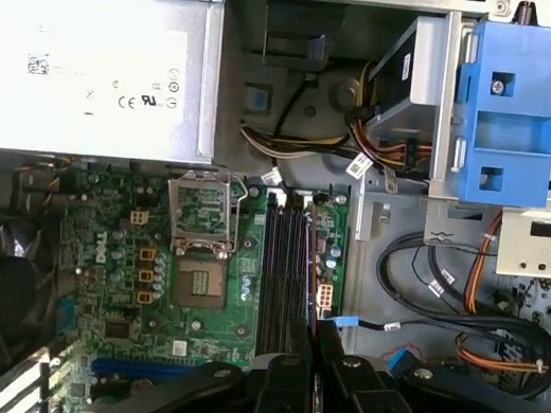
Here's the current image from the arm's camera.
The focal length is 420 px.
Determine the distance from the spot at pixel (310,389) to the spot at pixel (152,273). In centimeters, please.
26.2

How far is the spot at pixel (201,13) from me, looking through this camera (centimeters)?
20.0

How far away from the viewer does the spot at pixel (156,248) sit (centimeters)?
34.9

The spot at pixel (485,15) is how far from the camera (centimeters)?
19.2

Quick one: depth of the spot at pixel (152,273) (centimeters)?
34.5

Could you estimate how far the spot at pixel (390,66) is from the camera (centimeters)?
24.5

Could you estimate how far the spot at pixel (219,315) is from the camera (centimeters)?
35.4

